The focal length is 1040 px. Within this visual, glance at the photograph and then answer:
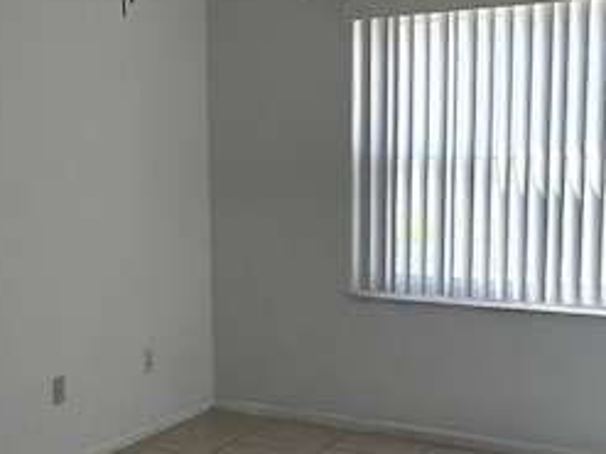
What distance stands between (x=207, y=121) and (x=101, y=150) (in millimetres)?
811

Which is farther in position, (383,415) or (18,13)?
(383,415)

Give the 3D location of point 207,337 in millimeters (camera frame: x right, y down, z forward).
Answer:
(-482, 554, 5146)

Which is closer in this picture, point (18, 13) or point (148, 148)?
point (18, 13)

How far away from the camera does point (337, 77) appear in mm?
4747

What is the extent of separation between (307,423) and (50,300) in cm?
149

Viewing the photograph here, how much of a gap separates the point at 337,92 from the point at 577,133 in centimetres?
109

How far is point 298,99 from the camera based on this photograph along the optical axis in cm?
484

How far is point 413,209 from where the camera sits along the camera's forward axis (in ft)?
15.2

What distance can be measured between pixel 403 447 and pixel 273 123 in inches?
63.2

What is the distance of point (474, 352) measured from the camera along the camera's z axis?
4540 millimetres

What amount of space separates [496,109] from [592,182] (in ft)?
1.64

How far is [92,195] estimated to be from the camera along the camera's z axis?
4.32 m

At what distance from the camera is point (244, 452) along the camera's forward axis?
4.46 meters

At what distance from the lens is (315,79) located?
15.7 feet

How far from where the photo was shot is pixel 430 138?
4559 millimetres

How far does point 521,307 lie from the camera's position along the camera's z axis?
4397 mm

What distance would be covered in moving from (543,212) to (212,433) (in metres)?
1.78

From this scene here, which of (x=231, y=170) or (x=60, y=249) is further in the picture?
(x=231, y=170)

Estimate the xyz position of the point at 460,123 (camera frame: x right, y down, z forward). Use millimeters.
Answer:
(658, -433, 4489)

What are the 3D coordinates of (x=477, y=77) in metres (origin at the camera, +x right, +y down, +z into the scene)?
(0.72, -0.62, 4.43)
